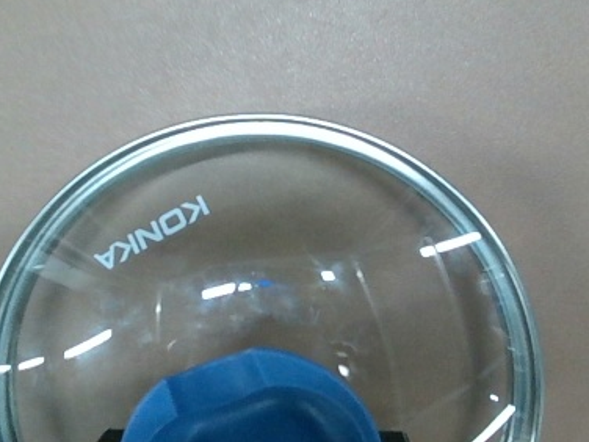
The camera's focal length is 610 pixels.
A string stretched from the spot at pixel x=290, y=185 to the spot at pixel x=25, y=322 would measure 98 millimeters.
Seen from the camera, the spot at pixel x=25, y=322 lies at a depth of 198 millimeters.
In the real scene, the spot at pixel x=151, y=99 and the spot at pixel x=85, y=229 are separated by 47 millimeters, point to point.
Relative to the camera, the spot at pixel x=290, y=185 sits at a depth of 197 millimeters.
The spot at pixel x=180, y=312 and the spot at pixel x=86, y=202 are 47 millimeters apart.
